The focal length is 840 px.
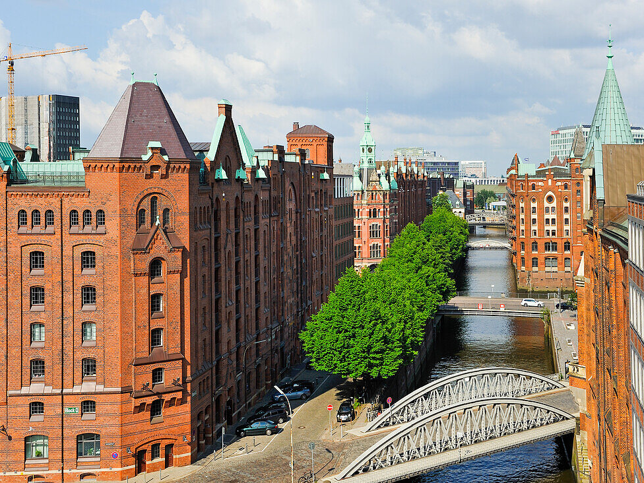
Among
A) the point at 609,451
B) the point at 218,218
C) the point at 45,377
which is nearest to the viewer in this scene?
the point at 609,451

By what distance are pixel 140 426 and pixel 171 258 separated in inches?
528

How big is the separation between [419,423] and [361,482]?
286 inches

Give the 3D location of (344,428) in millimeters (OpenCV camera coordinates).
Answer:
(2097, 17279, 77290)

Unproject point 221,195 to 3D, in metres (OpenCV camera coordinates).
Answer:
(-9.30, -4.24, 77.12)

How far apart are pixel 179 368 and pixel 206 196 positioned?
1504 centimetres

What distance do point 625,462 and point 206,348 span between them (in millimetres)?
38675

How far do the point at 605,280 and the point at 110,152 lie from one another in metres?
37.8

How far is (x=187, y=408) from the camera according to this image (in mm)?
67719

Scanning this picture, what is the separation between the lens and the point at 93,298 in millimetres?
65549

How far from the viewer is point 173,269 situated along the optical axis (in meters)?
66.7

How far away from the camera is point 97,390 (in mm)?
64621

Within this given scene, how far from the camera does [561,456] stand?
256 ft

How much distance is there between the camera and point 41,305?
2561 inches

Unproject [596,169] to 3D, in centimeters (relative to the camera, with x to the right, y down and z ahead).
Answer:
(1895, -498, 5798)

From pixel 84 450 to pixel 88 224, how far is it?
17.6 meters

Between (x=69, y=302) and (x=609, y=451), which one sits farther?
(x=69, y=302)

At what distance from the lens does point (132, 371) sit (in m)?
65.4

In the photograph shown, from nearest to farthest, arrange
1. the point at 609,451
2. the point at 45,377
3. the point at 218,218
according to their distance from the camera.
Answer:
the point at 609,451, the point at 45,377, the point at 218,218

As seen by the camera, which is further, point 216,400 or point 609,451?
point 216,400

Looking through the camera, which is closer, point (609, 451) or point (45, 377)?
point (609, 451)

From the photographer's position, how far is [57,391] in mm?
64449

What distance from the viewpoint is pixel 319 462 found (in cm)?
6775
